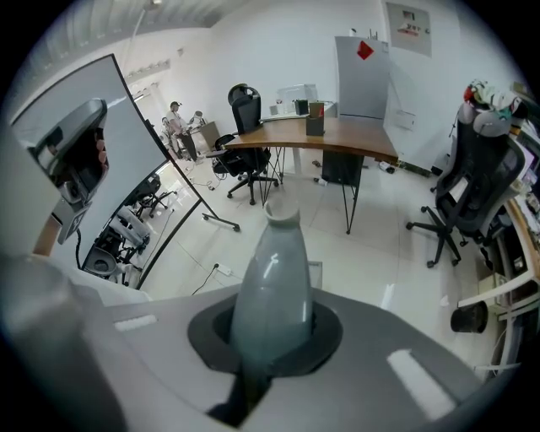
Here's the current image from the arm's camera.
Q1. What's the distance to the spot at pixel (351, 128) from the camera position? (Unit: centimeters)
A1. approximately 60.3 cm

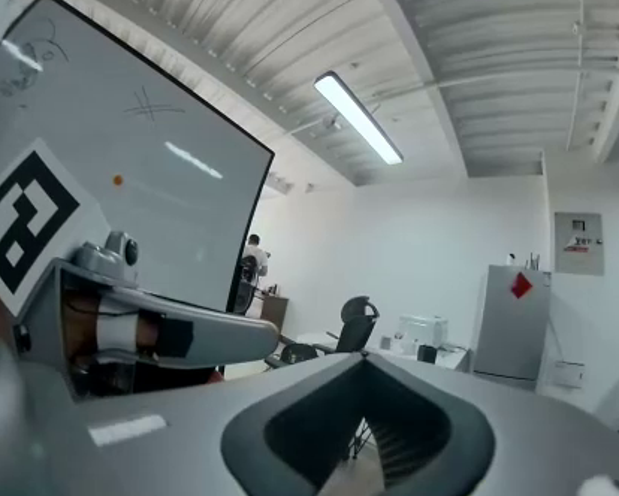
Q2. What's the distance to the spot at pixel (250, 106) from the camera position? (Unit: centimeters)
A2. approximately 228.6 cm

